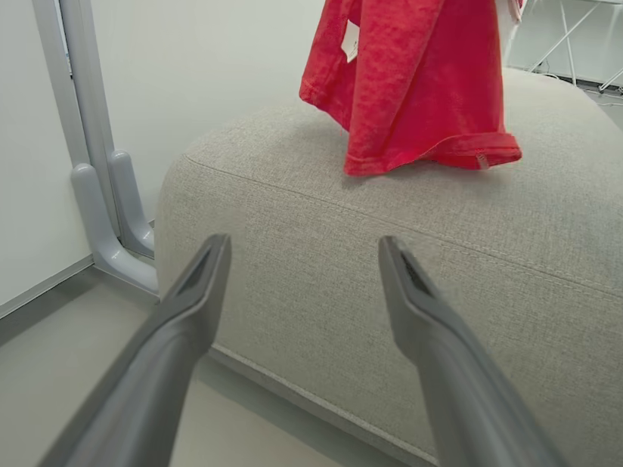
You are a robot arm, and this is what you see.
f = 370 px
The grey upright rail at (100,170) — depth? ~58.5 centimeters.
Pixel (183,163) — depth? ~39.9 centimeters.
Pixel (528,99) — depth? ~60.4 centimeters.
